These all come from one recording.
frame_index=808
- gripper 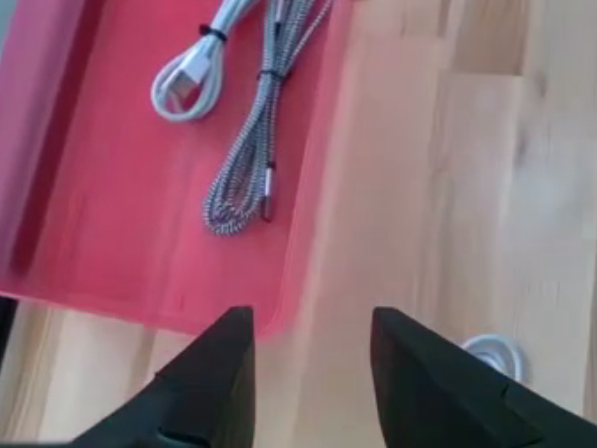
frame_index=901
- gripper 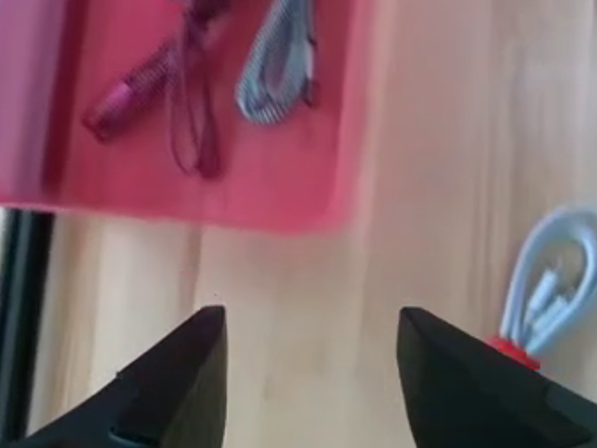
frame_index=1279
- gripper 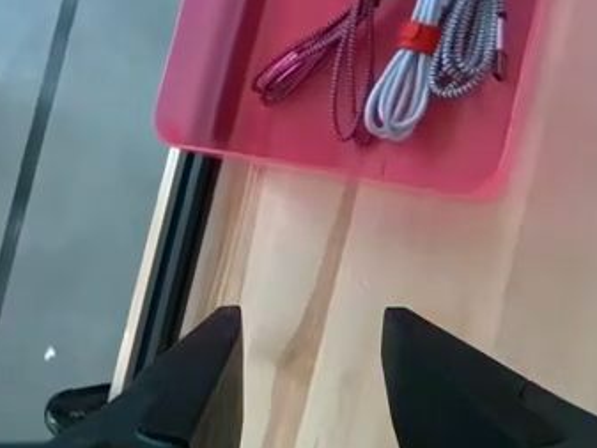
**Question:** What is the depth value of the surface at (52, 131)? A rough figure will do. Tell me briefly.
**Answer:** It's 168 centimetres away.

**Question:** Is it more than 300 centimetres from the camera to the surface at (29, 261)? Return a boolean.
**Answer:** False

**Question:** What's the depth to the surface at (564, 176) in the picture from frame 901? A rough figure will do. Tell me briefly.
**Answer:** It's about 25 centimetres away.

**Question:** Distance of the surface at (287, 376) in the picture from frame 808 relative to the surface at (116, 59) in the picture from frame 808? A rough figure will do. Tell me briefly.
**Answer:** Estimated: 23 centimetres.

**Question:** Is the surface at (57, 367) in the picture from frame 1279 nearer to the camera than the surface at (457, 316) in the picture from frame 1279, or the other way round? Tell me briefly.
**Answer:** the surface at (457, 316) in the picture from frame 1279

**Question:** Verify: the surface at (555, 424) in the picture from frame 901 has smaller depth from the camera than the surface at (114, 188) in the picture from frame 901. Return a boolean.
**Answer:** True

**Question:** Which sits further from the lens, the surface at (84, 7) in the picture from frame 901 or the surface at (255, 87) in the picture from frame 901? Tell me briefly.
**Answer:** Probably the surface at (84, 7) in the picture from frame 901.

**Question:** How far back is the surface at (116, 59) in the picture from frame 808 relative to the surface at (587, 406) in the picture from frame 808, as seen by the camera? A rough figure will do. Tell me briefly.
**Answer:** It's 10 centimetres deeper.

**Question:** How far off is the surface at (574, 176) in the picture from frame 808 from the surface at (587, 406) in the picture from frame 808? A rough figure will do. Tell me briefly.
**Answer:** roughly 11 centimetres

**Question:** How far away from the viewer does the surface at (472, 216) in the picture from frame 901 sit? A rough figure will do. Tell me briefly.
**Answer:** Approximately 26 centimetres.

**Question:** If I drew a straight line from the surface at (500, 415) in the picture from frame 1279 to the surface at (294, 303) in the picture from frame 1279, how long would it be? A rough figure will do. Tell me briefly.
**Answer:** 26 centimetres

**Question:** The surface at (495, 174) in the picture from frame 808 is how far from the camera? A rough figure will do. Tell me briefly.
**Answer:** I'd estimate 30 centimetres.

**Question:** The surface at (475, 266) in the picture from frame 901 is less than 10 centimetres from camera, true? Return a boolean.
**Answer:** False

